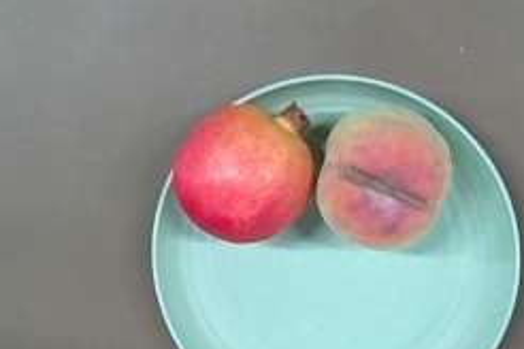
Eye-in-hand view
Question: For a 4 centimetres opening, is the fruit near (386, 167) narrow enough? (yes/no)
Answer: No

Question: Please compute the straight-line distance between the green plate near (329, 337) and the fruit near (386, 167). In centimetres, please.
Answer: The distance is about 14.1 centimetres.

